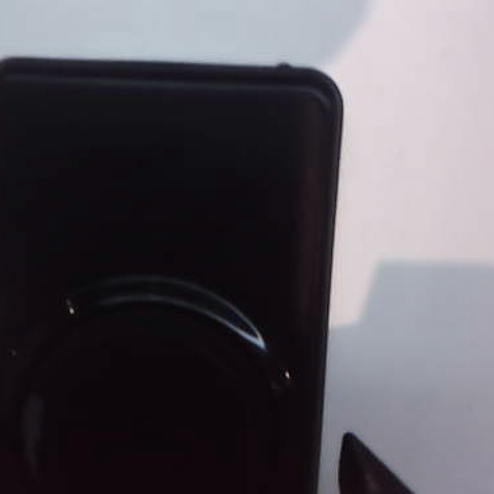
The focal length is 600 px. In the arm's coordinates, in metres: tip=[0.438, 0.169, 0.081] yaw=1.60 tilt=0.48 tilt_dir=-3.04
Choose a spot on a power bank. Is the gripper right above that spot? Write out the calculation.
Power bank: pixel (160, 288)
Spot straight below the gripper: (119, 390)
Offset right in the picture ≈ 0.008 m
Offset up in the picture ≈ 0.021 m
Picture right, in the arm's axes = (cos(yaw), sin(yaw)) = (cos(1.60), sin(1.60)) = (-0.029, 1.000)
Picture up, in the arm's axes = (-sin(yaw), cos(yaw)) = (-1.000, -0.029)
Move = offset right × picture right + offset up × picture up = 0.008 × (-0.029, 1.000) + 0.021 × (-1.000, -0.029) = (-0.021, 0.007) m
New position = tip + move = (0.438, 0.169) + (-0.021, 0.007) = (0.417, 0.176) m
Distance to move = √((-0.021)² + 0.007²) = 0.022 m
Lined up (within 0.02 m)? 0.022 ≥ 0.02, so no
